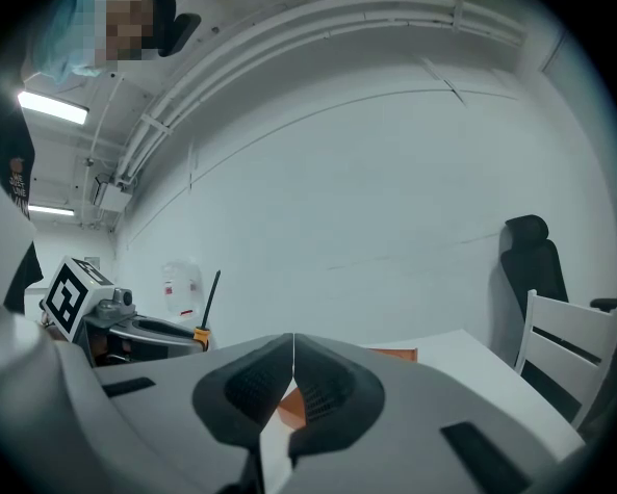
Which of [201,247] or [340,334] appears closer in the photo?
[340,334]

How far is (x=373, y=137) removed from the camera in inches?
31.57

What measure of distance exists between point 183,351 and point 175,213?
1.824 m

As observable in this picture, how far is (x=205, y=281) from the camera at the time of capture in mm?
1107

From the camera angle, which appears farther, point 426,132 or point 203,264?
point 203,264

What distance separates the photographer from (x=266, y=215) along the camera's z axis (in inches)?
38.04

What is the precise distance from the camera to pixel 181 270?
101.7 centimetres

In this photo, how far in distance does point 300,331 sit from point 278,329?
145mm

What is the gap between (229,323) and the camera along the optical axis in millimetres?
1005

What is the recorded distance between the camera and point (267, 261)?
0.939 m

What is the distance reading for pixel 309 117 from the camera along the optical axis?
0.938 metres

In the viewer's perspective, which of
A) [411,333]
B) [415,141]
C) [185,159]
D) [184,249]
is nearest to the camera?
[411,333]

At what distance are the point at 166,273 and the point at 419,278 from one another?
1656mm

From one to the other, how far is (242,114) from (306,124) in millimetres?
736

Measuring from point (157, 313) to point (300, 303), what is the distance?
2002mm

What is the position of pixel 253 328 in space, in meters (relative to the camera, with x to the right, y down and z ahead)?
(-0.366, 0.544, 0.940)

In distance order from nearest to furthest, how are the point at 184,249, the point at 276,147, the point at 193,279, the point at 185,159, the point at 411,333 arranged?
the point at 411,333 < the point at 276,147 < the point at 193,279 < the point at 184,249 < the point at 185,159

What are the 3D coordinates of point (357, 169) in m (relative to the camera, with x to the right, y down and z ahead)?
(0.276, -0.438, 0.820)

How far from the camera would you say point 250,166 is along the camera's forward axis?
1.048 metres

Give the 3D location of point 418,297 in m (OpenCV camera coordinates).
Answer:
(0.551, 0.247, 0.676)

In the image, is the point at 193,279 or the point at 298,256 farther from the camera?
the point at 193,279

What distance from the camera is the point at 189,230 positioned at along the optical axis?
1.219 meters

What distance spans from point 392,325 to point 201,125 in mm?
2605
